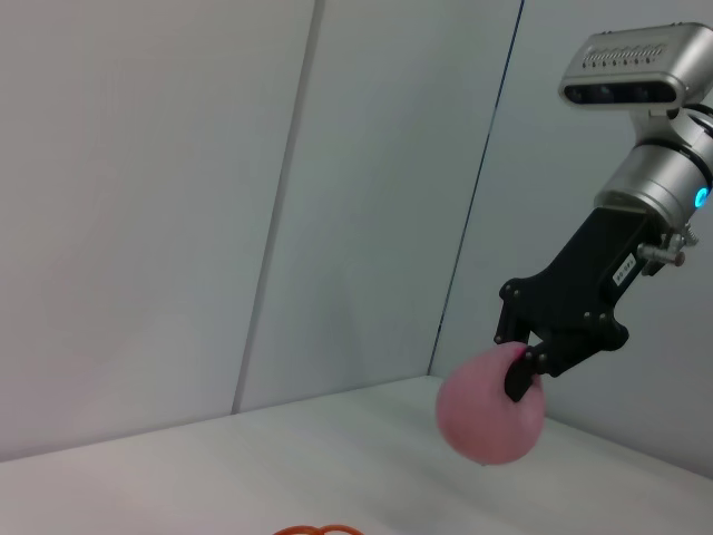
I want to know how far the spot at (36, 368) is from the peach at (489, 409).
0.309 metres.
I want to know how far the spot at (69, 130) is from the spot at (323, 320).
0.357 metres.
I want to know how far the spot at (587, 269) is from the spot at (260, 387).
0.371 metres.
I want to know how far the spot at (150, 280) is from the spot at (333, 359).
0.292 metres.
